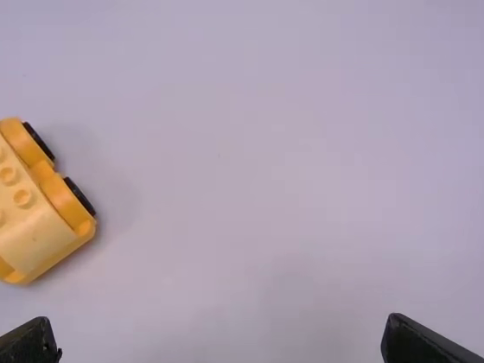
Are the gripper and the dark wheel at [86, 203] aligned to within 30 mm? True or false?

False.

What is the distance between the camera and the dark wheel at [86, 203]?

184 mm.

